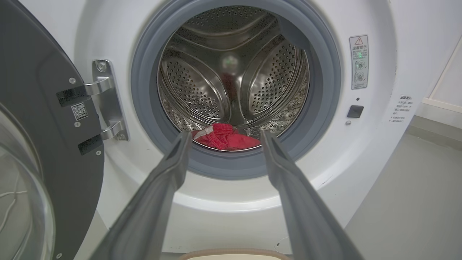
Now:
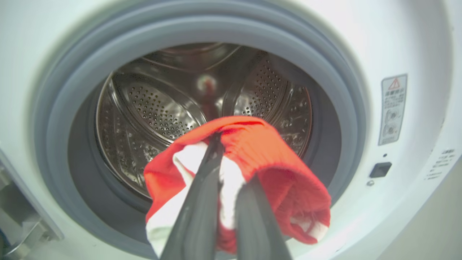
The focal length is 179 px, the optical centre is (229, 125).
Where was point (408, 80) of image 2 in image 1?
[368, 39]
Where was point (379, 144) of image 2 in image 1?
[352, 88]
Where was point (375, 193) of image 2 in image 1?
[353, 132]
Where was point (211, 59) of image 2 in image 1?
[236, 41]
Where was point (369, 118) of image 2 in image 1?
[343, 66]
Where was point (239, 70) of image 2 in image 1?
[258, 53]
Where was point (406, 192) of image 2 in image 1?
[375, 131]
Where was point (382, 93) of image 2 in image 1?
[350, 47]
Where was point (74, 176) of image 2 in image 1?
[150, 89]
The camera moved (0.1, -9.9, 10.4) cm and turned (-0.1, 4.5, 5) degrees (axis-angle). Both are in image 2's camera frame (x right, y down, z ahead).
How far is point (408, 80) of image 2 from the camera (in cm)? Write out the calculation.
Match in image 1: (368, 39)
Lens distortion: too large to triangulate
Depth: about 16.1 cm
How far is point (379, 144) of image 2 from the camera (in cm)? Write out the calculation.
Match in image 1: (352, 88)
Lens distortion: small
Without the rotation = (352, 88) rotated by (0.1, -4.5, -5) degrees = (329, 80)
Parallax in y = 80 - 144 = -64 px
Pixels from centre = 80 - 125 = -45 px
Depth = (focal length * move down - pixels from centre * move ahead) / parallax = (179 * (-9.9) - (-45) * 10.4) / (-64) = (-1772.1 - (-468)) / (-64) = -1304.1 / (-64) = 20.4 cm
